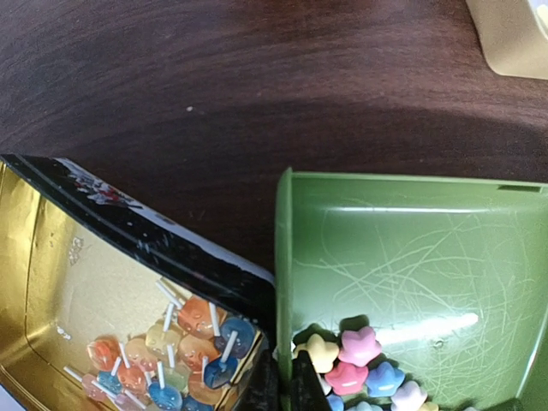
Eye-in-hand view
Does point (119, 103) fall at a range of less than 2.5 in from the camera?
No.
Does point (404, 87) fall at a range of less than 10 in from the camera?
Yes.
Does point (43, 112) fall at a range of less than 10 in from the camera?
Yes.
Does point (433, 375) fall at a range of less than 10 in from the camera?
Yes.
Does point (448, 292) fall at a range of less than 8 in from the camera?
Yes.
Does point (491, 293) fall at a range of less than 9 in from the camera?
Yes.
